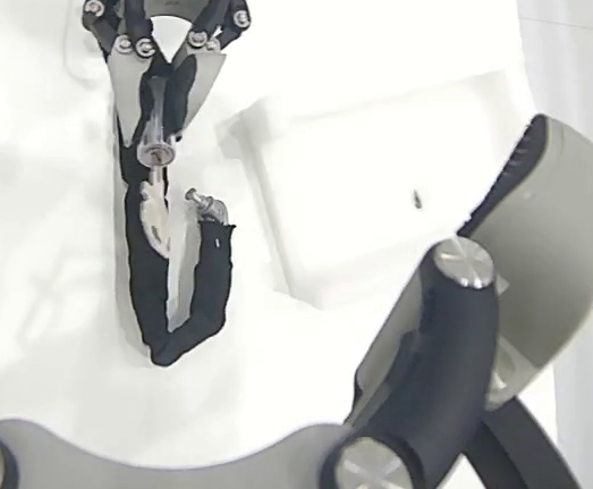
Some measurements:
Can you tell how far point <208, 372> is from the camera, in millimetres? approx. 441 mm
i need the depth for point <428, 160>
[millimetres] approx. 502 mm
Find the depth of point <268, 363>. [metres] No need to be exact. approx. 0.46 m
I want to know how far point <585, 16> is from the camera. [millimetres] approx. 1397 mm
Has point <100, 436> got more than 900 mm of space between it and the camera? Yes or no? no
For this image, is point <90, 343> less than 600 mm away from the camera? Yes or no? yes
